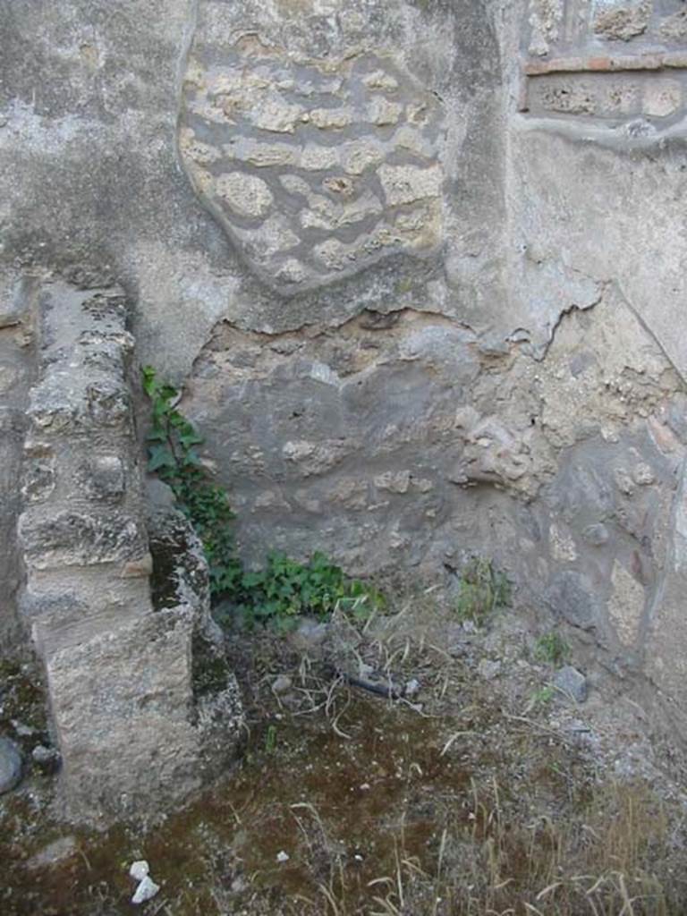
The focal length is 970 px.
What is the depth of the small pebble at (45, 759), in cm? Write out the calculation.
Edge pixels: (31, 759), (59, 759)
True span ≈ 7.6 cm
Span in the image = 59 − 31 = 28 px
Distance = focal length × true span / span in the image = 970 × 7.6 / 28 = 263.3 cm
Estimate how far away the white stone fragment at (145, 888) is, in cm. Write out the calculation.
Edge pixels: (152, 879), (132, 903)
True span ≈ 7.3 cm
Span in the image = √((152 − 132)² + (903 − 879)²) = 31 px
Distance = focal length × true span / span in the image = 970 × 7.3 / 31 = 228.4 cm
